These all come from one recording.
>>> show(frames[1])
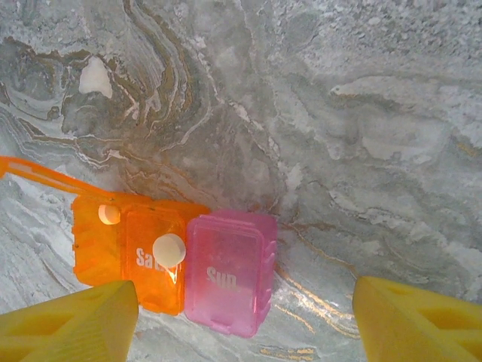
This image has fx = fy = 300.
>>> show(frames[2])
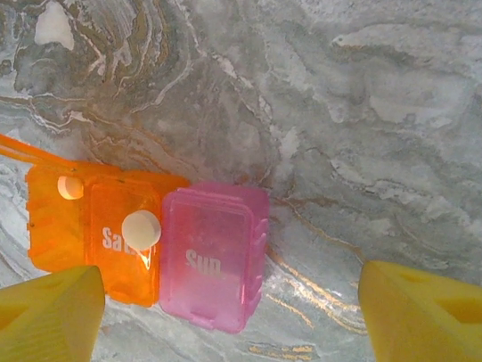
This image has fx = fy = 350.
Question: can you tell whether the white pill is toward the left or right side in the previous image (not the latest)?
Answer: left

